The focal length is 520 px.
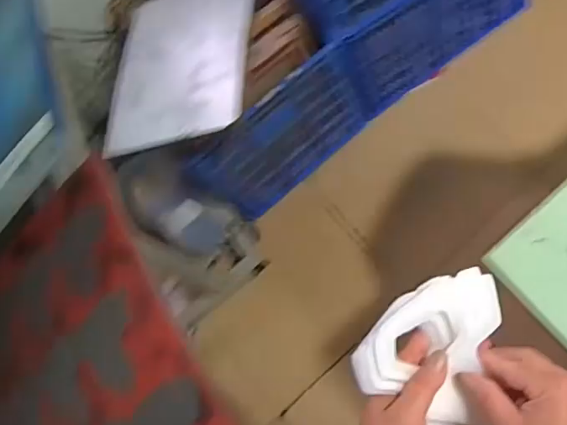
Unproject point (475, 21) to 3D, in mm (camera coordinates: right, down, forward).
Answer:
(541, -574, 1383)

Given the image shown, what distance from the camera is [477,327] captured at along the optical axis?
1.219 ft

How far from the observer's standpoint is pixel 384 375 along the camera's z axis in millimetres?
367

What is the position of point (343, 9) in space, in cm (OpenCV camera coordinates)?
(11.6, -46.3, 112.4)

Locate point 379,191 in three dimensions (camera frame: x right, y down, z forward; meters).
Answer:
(0.279, -0.060, 1.474)

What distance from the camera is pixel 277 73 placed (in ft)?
3.83

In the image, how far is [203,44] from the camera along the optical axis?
3.893 feet

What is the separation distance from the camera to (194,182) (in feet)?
4.29

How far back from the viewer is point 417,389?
35.7 cm

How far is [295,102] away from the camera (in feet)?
4.25

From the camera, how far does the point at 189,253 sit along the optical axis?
1.47 metres

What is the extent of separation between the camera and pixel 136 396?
604 millimetres

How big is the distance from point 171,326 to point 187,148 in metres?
0.67

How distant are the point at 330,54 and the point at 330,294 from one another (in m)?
0.64

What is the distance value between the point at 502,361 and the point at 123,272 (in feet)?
1.66
